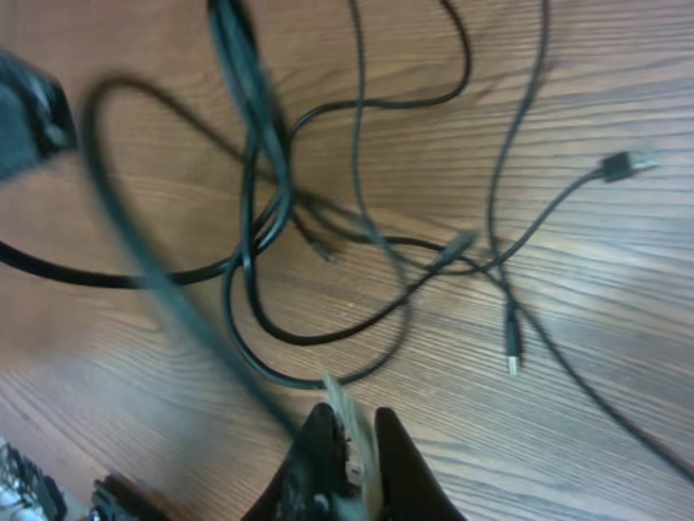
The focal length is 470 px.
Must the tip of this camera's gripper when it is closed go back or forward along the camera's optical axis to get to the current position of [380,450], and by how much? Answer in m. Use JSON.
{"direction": "back", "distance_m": 0.020}

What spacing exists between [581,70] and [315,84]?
0.741ft

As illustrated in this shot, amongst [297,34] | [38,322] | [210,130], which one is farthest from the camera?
[38,322]

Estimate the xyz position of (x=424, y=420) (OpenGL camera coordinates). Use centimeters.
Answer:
(6.1, -12.5, -36.4)

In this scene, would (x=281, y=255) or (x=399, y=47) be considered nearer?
(x=399, y=47)

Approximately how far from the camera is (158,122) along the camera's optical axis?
55.4cm

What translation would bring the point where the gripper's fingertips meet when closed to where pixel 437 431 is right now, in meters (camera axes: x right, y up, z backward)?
(0.066, -0.097, -0.263)

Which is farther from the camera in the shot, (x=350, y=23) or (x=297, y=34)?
(x=297, y=34)

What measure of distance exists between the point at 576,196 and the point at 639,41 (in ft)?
0.343

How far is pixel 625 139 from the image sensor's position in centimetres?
29.4

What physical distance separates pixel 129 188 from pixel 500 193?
451 millimetres

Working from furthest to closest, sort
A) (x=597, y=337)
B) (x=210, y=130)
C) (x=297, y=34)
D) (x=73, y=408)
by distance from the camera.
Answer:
(x=73, y=408) > (x=210, y=130) > (x=297, y=34) > (x=597, y=337)

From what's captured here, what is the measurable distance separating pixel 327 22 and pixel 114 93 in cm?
32.9

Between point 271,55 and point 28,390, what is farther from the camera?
point 28,390

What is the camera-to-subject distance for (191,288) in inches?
20.29

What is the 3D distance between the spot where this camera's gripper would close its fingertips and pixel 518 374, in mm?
264

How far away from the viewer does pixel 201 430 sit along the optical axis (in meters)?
0.499

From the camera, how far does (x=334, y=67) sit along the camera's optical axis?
0.419 meters

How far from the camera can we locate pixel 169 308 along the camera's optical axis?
53.3 centimetres

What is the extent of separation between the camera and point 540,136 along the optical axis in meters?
0.323

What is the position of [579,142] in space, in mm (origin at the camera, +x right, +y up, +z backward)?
(157, 80, -309)

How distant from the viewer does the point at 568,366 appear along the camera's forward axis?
30.9cm

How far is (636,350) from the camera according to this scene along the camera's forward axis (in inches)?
11.32

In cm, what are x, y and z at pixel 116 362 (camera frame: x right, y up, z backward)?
(-28.2, -12.5, -58.4)

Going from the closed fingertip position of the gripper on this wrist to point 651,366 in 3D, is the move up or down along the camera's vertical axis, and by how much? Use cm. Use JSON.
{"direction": "down", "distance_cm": 3.2}

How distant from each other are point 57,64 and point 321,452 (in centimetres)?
80.4

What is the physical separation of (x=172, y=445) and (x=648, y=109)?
54.1 centimetres
